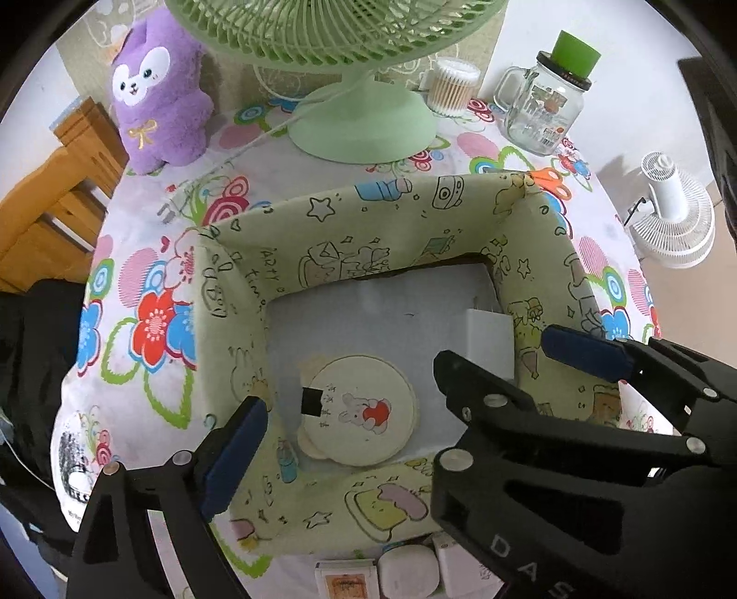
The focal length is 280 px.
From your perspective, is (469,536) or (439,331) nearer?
(469,536)

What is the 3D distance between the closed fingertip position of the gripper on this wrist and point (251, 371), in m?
0.064

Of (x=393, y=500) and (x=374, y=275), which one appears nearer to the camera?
(x=393, y=500)

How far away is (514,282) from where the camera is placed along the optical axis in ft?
0.592

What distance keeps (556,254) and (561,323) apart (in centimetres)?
4.1

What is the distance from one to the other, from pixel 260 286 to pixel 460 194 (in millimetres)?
133

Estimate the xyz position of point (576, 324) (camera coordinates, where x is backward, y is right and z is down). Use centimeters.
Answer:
(-12.9, 11.5, 0.1)

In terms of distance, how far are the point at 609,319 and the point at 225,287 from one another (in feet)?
1.136

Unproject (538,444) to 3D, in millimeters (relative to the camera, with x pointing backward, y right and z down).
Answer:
(-55, 40, 30)

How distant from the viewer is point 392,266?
19.2 cm

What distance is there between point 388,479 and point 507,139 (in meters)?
0.405

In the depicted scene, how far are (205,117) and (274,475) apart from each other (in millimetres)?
361

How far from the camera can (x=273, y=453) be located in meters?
0.134

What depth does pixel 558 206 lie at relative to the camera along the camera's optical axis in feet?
0.864

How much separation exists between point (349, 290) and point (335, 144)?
167 mm

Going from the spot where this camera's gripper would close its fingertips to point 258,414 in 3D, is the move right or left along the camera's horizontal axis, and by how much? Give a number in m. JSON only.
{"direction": "left", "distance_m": 0.046}

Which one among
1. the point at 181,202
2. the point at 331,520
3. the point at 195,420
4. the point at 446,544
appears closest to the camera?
the point at 331,520

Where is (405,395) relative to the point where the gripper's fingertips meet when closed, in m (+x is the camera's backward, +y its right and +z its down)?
(-0.047, 0.022, 0.012)

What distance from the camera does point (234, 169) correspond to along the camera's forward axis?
25.0 cm

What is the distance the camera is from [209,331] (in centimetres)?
10.9

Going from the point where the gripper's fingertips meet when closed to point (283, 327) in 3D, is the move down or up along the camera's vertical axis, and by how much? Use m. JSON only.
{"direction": "up", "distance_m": 0.030}

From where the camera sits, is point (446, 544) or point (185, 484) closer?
point (185, 484)

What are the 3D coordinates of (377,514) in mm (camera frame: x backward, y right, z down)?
(-99, 3, 81)

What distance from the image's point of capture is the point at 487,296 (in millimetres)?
216

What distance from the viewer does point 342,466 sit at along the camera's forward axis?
0.559 ft

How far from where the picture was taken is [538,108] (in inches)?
8.72

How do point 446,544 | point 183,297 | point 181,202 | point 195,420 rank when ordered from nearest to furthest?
point 446,544, point 195,420, point 183,297, point 181,202
